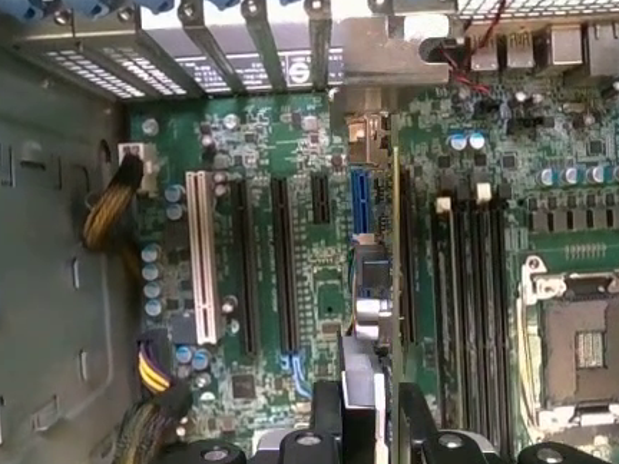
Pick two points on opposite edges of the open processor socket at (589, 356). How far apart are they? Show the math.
True size ≈ 8.0 cm
Opposite edges: (585, 272), (594, 425)
Apparent size = √((594 - 585)² + (425 - 272)²) = 153 px
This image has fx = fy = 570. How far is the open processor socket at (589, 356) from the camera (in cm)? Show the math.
Depth = focal length × true size / apparent size = 570 × 8.0 / 153 = 29.8 cm
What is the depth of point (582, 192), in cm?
29.1
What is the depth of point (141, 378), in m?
0.263
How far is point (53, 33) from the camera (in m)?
0.178
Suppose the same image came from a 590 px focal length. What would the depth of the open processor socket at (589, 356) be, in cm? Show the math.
Depth = focal length × true size / apparent size = 590 × 8.0 / 153 = 30.8 cm
